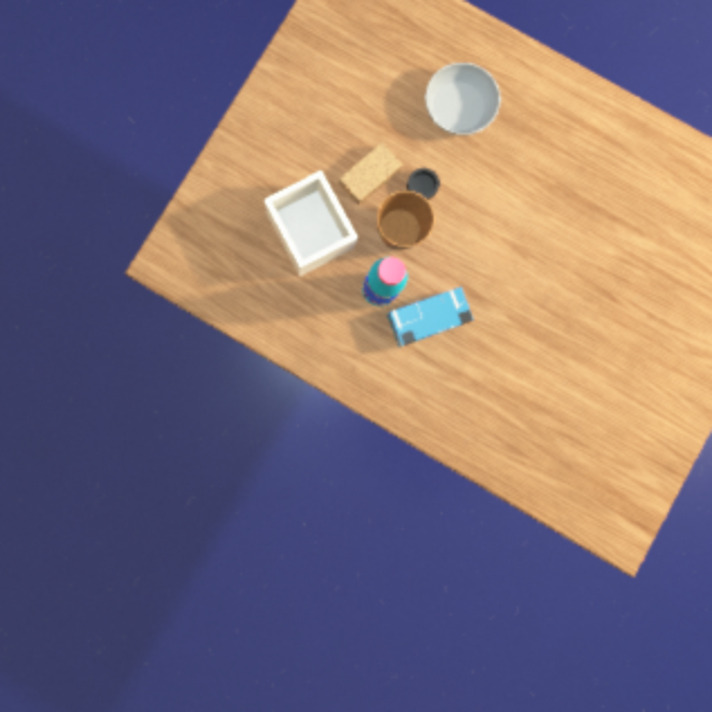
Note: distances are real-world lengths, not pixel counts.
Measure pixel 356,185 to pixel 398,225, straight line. approx. 8 centimetres
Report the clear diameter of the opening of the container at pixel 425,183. approx. 3 centimetres
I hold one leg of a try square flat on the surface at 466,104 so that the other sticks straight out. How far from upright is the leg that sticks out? approx. 0°
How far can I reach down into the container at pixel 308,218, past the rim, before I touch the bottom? approx. 7 centimetres
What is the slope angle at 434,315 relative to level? approx. 0°
